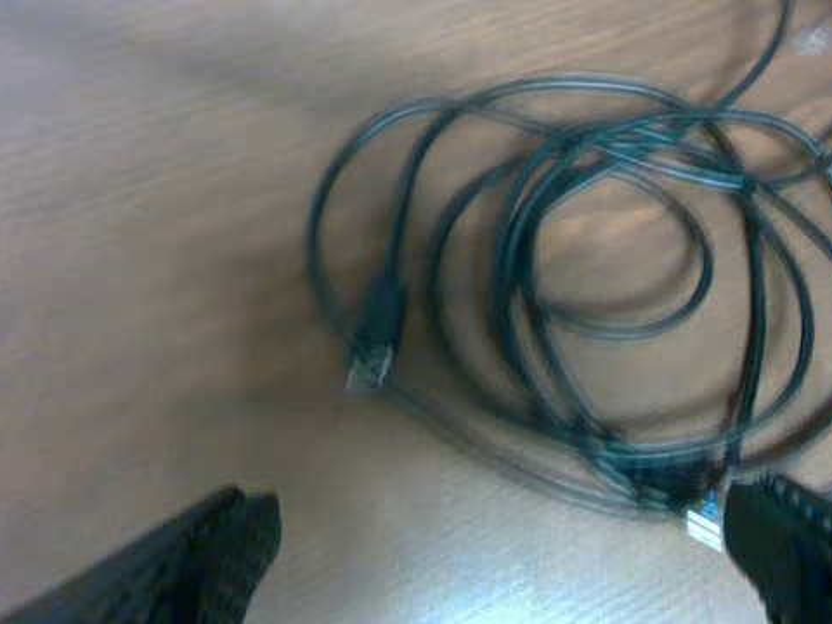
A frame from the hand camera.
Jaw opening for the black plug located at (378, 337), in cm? About 1.5 centimeters
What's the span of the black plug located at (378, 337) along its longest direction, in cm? About 4.3 centimeters
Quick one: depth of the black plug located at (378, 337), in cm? About 19.7 centimeters
